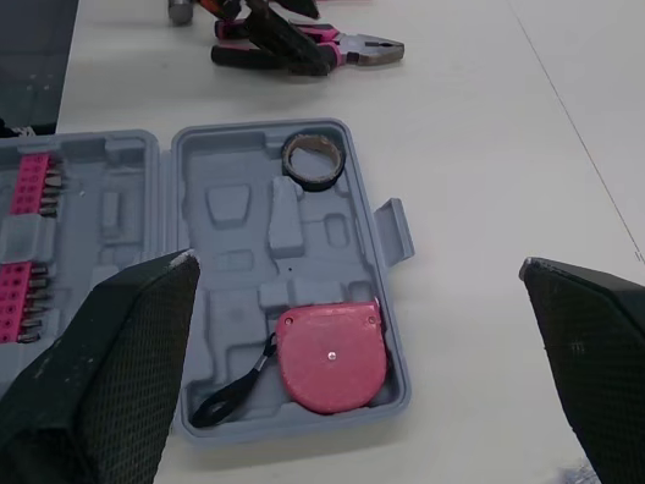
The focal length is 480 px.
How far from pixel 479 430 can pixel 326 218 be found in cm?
15.0

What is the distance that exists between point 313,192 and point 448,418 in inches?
6.19

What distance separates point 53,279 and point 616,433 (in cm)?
27.8

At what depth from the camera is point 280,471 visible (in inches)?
9.41

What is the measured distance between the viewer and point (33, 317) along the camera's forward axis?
0.835ft

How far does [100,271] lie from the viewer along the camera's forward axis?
0.855ft

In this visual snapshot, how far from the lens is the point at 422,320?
0.284 m

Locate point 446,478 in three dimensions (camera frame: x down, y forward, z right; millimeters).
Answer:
(122, 244, 64)

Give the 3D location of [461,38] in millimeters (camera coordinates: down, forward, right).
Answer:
(-180, 414, 123)

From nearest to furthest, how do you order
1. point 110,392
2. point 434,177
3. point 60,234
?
point 110,392 < point 60,234 < point 434,177

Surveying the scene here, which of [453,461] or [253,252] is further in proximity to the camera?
[253,252]

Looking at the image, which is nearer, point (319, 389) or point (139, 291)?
point (139, 291)

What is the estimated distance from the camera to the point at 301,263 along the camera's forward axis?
0.285m

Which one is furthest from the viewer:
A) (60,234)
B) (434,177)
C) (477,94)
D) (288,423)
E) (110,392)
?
(477,94)

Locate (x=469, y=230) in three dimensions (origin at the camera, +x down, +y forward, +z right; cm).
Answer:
(-0.8, 31.8, 9.9)

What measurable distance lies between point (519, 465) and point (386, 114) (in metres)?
0.250

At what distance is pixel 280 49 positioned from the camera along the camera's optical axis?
349mm

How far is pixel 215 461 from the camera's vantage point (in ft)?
0.782

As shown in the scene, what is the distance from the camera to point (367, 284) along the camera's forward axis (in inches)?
11.04

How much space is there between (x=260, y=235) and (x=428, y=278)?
108 millimetres

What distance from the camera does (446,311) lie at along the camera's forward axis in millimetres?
288

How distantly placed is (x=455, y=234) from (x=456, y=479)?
5.80 inches

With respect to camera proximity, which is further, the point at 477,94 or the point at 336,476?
the point at 477,94
